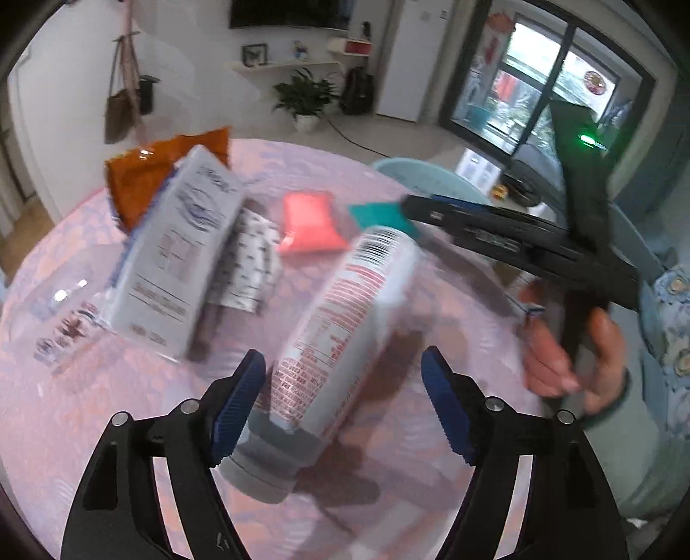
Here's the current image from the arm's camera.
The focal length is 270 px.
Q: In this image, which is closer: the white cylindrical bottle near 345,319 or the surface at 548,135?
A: the white cylindrical bottle near 345,319
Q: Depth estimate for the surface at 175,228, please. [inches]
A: approx. 4.7 inches
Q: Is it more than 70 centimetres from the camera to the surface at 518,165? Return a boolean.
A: true
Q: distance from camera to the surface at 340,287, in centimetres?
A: approx. 12.7 centimetres
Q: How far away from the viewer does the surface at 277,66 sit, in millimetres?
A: approx. 1271 millimetres
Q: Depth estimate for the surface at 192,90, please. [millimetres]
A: approx. 1048 millimetres
